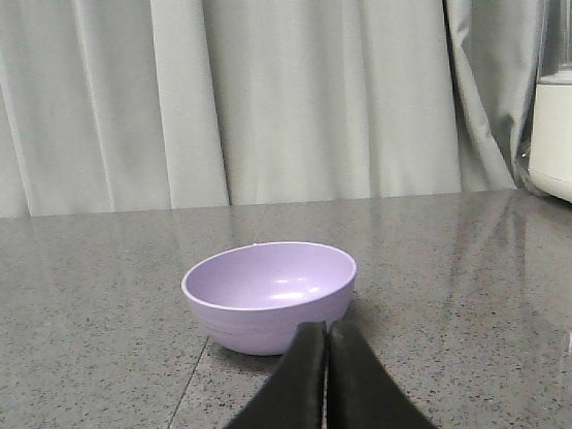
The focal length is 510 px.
Q1. How much approach distance remains between the fingertips and the bowl?
1) 58.8 centimetres 2) 29.4 centimetres
A1. 2

Q2. The bowl sits on which side of the fingers, left or right?
1) left 2) right
A2. 1

